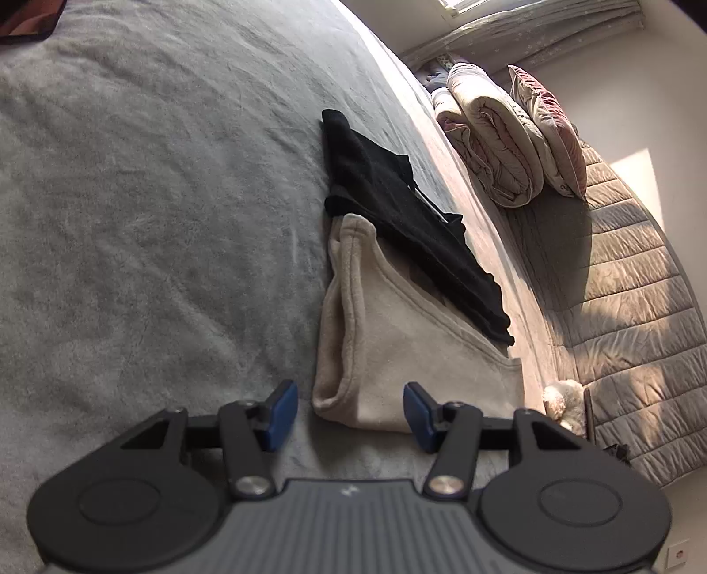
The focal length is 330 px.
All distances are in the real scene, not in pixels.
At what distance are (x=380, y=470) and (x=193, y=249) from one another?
154 mm

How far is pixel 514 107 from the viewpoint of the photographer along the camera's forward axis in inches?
42.19

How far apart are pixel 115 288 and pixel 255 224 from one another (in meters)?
0.087

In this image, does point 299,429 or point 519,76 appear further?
point 519,76

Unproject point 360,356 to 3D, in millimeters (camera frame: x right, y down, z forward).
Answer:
(6, 24, 169)

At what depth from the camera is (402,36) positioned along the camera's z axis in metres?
1.742

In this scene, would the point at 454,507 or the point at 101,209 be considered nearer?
the point at 454,507

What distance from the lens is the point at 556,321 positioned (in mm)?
947

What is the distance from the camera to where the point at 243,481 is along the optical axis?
0.061 metres

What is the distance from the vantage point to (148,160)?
0.127m

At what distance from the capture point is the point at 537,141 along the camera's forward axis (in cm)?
96.7

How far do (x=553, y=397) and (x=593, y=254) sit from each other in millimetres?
685

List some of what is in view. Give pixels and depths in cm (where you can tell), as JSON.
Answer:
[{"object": "beige fleece garment", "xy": [397, 345], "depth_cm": 22.6}, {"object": "white plush toy", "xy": [564, 399], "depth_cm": 67.2}, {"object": "pillow", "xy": [557, 138], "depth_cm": 91.2}, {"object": "black garment", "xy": [397, 212]}, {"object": "padded headboard", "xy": [640, 309]}, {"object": "grey bed cover", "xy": [154, 220], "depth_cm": 12.3}]

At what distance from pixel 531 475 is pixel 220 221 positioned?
16.2cm

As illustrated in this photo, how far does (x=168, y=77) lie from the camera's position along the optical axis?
147 mm

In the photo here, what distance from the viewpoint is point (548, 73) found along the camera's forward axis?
164.9 cm

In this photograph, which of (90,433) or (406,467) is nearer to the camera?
(90,433)

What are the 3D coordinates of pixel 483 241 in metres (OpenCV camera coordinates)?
(0.301, -0.155, 0.686)
